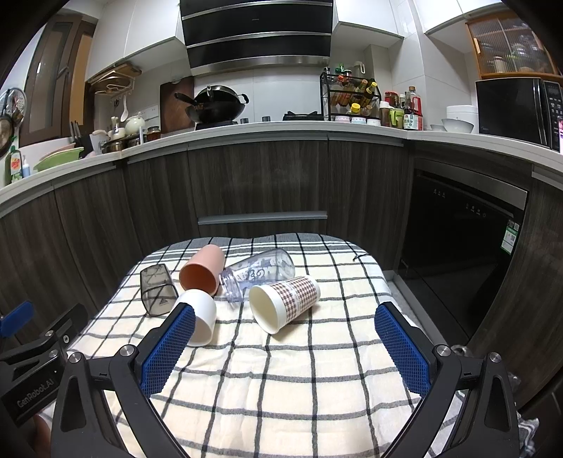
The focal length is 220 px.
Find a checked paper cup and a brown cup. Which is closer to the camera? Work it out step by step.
Checked paper cup: pixel (274, 302), depth ≈ 26.9 cm
Brown cup: pixel (200, 272), depth ≈ 35.8 cm
Comparison: 26.9 < 35.8
Closer: checked paper cup
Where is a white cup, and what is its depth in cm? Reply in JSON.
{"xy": [204, 305], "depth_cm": 27.3}
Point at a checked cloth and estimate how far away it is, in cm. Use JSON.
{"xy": [321, 387], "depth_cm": 21.0}
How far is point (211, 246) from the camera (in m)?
0.431
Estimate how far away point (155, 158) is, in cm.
80.0
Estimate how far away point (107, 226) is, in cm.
72.6
